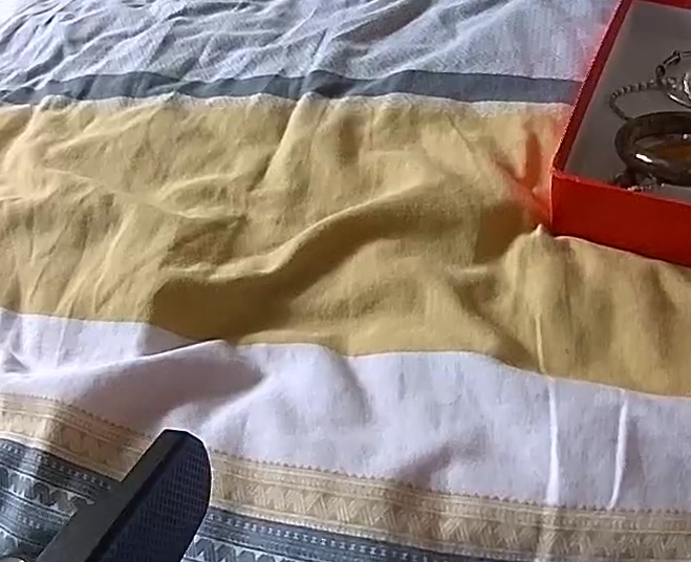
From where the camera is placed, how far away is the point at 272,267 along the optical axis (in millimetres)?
273

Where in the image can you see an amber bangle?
(689,152)

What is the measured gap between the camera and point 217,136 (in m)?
0.359

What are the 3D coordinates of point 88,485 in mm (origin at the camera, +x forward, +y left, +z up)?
(218, 98, -74)

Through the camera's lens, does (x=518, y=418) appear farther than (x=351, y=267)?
No

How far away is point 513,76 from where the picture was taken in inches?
13.62

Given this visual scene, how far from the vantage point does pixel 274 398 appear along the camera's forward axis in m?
0.236

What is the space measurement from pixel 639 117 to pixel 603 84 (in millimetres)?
37

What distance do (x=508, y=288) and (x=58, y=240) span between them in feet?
0.724

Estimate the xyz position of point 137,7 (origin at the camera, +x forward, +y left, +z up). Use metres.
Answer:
(0.507, 0.190, 0.229)

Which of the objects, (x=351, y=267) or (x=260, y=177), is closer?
(x=351, y=267)

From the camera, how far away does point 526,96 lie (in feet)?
1.092

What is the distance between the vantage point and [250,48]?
426 millimetres

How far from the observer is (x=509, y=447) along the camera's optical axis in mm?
202

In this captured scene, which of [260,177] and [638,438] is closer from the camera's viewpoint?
[638,438]

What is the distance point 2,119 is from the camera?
1.370 feet

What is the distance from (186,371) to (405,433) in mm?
90

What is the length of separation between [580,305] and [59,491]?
21.3cm
